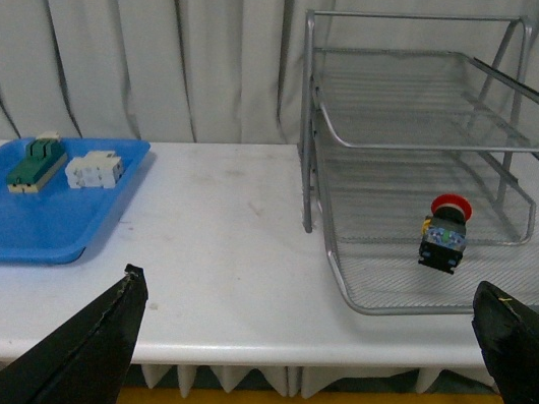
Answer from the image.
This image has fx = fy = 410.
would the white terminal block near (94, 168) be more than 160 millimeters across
no
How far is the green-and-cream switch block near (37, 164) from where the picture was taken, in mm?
roughly 633 millimeters
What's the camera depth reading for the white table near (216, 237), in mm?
roughly 535 millimeters
